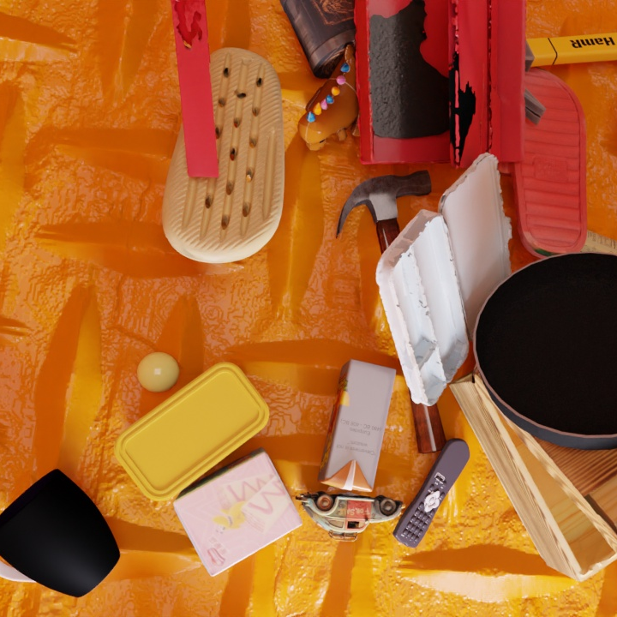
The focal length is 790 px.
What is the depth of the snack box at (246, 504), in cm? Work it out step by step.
Edge pixels: (189, 538), (285, 486)
Actual size ≈ 10.5 cm
Size in pixels = sqrt((285 - 189)^2 + (538 - 486)^2) = 109 px
Depth = focal length * actual size / size in pixels = 790 * 10.5 / 109 = 76.1 cm
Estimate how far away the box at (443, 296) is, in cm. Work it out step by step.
Edge pixels: (496, 160), (397, 357)
Actual size ≈ 21.6 cm
Size in pixels = sqrt((496 - 397)^2 + (357 - 160)^2) = 220 px
Depth = focal length * actual size / size in pixels = 790 * 21.6 / 220 = 77.6 cm
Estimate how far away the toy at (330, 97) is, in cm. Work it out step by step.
Edge pixels: (354, 53), (298, 133)
Actual size ≈ 10.2 cm
Size in pixels = sqrt((354 - 298)^2 + (133 - 53)^2) = 98 px
Depth = focal length * actual size / size in pixels = 790 * 10.2 / 98 = 82.2 cm
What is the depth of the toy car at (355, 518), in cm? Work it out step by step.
Edge pixels: (295, 497), (404, 505)
Actual size ≈ 11.1 cm
Size in pixels = sqrt((404 - 295)^2 + (505 - 497)^2) = 109 px
Depth = focal length * actual size / size in pixels = 790 * 11.1 / 109 = 80.4 cm
